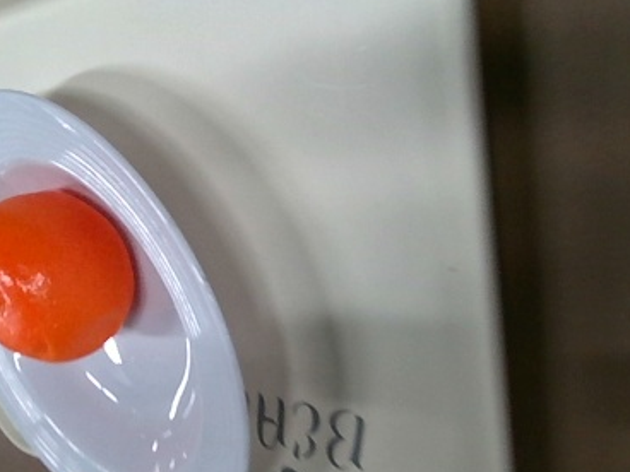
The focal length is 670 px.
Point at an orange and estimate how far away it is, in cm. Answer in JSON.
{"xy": [48, 276], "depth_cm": 26.8}
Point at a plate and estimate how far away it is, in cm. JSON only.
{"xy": [170, 438], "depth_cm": 33.3}
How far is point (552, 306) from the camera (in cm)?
19.4
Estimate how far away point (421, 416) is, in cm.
23.7
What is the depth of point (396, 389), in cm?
23.9
